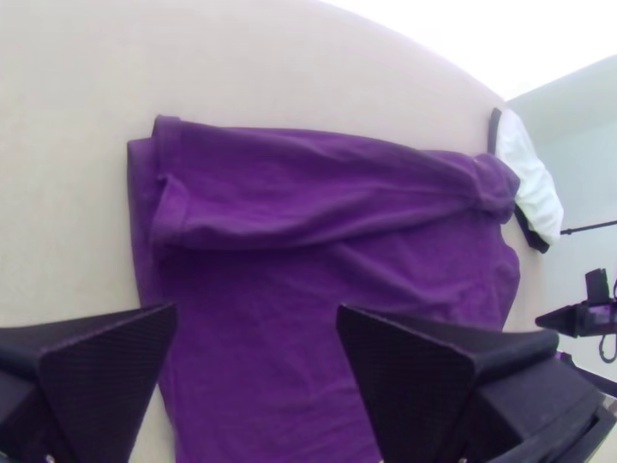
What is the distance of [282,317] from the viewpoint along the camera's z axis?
229 millimetres

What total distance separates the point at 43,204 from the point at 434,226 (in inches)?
15.58

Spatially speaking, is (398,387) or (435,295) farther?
(435,295)

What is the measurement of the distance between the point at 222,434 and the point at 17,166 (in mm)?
271

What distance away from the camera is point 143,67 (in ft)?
0.668

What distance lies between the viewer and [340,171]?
26.0cm

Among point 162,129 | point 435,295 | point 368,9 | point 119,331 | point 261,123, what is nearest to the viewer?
point 119,331

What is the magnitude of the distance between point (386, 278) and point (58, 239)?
0.937ft

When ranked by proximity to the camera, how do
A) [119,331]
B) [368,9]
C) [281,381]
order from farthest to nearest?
[368,9]
[281,381]
[119,331]

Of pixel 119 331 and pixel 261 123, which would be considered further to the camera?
pixel 261 123

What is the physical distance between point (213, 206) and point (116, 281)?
3.55 inches

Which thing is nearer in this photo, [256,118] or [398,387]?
[398,387]

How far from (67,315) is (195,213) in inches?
4.83

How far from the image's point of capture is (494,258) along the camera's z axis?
419mm

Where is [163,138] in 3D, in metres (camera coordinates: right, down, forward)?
(-0.101, -0.068, 0.184)

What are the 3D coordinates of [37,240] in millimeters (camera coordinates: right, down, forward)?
(-192, 6, 145)

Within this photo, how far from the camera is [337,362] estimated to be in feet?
0.813

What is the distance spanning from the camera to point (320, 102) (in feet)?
0.960

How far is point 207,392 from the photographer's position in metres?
0.190

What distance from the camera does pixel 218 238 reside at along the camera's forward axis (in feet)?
0.609

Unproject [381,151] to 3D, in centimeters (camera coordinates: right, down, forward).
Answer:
(7.5, -7.9, 28.4)

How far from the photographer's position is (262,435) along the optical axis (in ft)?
0.667

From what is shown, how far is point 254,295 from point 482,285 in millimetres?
354
